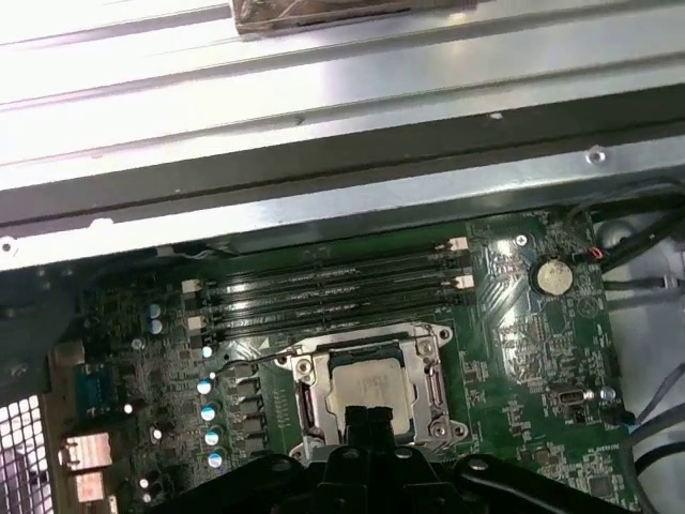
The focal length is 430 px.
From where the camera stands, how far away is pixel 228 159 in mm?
96

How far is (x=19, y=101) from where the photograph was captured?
0.274m

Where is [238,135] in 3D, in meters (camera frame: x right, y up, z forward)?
(-0.066, 0.082, 0.275)

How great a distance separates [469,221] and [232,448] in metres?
0.189

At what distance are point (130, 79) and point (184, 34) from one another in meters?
0.046

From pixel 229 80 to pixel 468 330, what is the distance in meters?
0.216

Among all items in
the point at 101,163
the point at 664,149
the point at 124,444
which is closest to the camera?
the point at 664,149

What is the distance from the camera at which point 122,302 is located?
24.6 centimetres

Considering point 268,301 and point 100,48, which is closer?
point 268,301

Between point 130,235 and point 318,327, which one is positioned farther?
point 318,327

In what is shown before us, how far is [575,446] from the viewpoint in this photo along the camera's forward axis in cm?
24.1

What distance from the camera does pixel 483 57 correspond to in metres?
0.273

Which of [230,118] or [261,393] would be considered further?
[230,118]

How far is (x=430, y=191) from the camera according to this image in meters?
0.097

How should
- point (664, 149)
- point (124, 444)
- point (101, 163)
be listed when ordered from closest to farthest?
point (664, 149) → point (124, 444) → point (101, 163)

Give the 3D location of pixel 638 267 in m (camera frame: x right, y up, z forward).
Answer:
(0.185, -0.003, 0.260)

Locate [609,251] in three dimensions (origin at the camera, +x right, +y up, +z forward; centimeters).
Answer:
(16.2, 0.6, 25.3)

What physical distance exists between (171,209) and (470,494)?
9.9cm

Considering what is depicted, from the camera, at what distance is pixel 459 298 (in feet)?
0.753

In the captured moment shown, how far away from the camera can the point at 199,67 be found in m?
0.276

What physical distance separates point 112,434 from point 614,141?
249mm

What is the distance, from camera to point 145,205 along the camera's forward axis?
0.321 feet

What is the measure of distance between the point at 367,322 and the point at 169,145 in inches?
6.73
